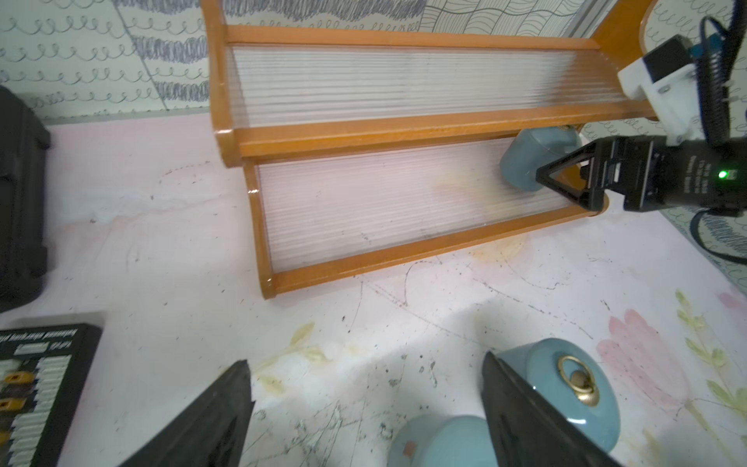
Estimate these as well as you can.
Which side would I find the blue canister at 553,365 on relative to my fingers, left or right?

right

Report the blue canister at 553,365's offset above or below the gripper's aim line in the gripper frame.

down: 9.3 cm

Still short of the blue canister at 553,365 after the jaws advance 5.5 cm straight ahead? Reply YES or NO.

YES

